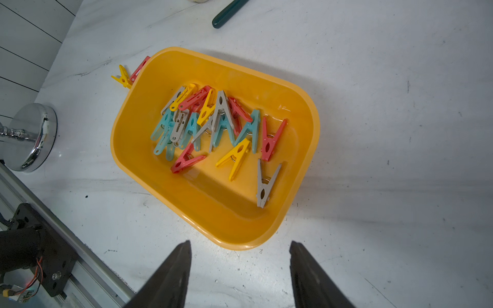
if the hand moves 54mm straight ahead, does it still fall short of the yellow box at (x=216, y=203)
True or false?
true
Gripper needs to go left or right to reach the yellow box at (x=216, y=203)?
Left for the yellow box at (x=216, y=203).
